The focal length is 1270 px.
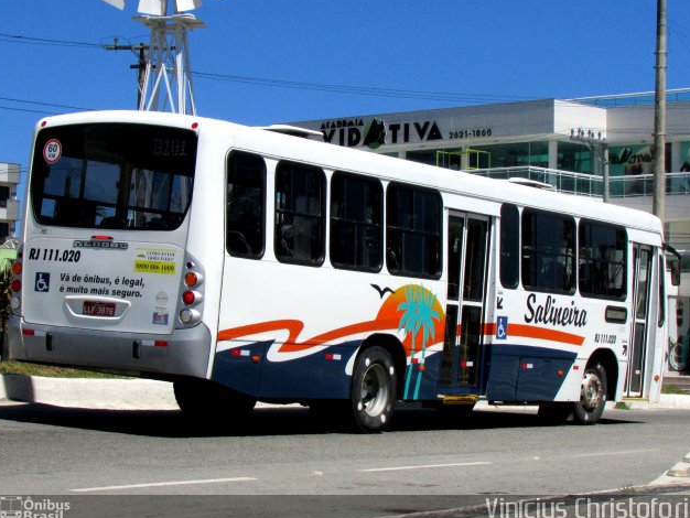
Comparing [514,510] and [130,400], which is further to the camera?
[130,400]

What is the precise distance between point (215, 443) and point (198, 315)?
54.7 inches

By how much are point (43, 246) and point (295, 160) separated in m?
2.85

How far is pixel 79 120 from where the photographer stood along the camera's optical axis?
44.3 ft

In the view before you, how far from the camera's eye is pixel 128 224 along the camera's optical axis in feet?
42.7

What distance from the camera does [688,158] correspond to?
61775mm

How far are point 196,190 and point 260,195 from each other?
2.85ft

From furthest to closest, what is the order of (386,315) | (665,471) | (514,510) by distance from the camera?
(386,315) > (665,471) > (514,510)

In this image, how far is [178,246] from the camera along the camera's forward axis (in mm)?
12685

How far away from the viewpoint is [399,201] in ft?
50.2

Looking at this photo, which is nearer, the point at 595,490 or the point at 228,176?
the point at 595,490

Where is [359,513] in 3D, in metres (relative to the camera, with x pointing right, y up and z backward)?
(0.10, -1.74, -8.67)

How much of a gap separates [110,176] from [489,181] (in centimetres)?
600

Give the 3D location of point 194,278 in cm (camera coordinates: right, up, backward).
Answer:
(-149, -19, -1255)

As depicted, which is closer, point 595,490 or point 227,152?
point 595,490

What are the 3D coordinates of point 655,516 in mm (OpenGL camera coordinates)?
(2192, -1818, -8951)

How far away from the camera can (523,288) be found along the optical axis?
17.5 metres

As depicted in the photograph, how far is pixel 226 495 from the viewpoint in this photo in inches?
363

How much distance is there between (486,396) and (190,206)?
5963 mm

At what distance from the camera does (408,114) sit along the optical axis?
67937mm

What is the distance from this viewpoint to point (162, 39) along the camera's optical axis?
104 feet

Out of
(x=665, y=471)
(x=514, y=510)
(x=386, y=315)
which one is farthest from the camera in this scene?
(x=386, y=315)

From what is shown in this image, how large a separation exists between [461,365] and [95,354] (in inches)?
215
